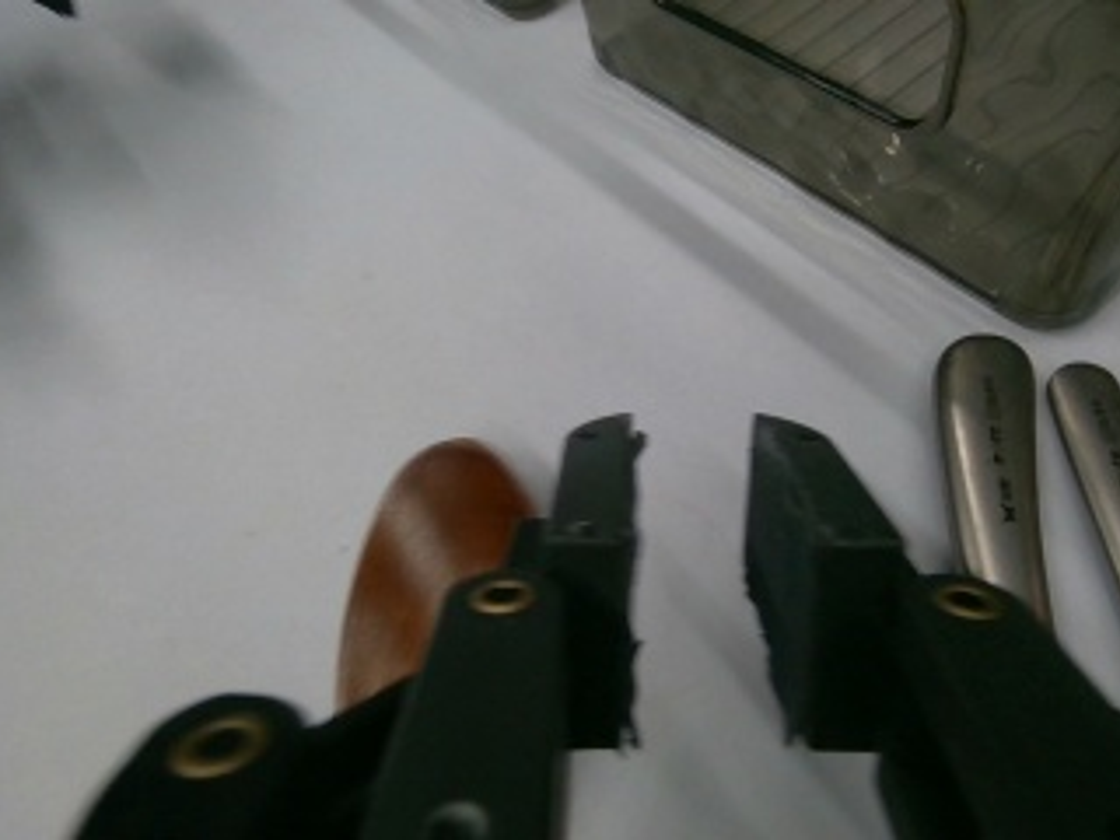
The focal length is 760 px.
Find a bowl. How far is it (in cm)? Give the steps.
Position in the image: (432, 547)
Edge pixels: (341, 655), (498, 458)
Apparent size = √((498 - 341)² + (655 - 458)²) = 252 px
Actual size ≈ 4.1 cm
Distance = focal length · actual size / apparent size = 760 · 4.1 / 252 = 12.4 cm
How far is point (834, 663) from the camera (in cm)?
7.3
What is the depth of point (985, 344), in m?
0.141
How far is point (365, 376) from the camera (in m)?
0.175
